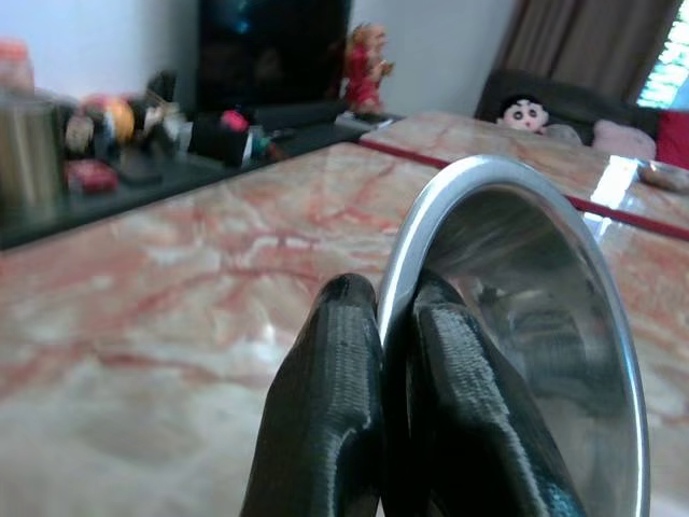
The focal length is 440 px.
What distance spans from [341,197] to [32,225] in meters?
0.565

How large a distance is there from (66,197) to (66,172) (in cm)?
4.8

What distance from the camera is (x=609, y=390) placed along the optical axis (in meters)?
0.150

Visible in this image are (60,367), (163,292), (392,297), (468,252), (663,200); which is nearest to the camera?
(392,297)

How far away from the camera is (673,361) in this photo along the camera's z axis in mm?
414

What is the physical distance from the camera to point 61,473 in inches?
8.60

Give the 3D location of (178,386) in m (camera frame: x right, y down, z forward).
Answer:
(-0.108, 0.082, 0.279)

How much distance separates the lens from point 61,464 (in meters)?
0.222

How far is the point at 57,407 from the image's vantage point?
0.820 ft

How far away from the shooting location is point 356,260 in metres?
0.474

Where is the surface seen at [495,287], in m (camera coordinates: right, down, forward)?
(0.054, 0.010, 0.157)

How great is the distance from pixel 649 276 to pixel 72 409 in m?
0.677

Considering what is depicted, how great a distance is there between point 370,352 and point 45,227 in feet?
2.943

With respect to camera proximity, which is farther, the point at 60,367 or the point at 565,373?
the point at 60,367

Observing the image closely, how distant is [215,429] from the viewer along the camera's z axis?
25.6cm

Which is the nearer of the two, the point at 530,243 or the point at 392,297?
the point at 392,297

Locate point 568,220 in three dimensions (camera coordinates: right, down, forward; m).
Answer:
(0.071, -0.012, 0.138)

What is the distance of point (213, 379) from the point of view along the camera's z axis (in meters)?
0.289

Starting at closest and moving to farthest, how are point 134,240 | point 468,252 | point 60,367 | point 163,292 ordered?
point 468,252 → point 60,367 → point 163,292 → point 134,240

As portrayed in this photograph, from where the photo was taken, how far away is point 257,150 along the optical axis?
4.002 ft

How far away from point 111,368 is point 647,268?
0.679 metres

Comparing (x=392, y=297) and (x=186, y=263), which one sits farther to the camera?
(x=186, y=263)

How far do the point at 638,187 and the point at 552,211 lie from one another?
117.1 cm
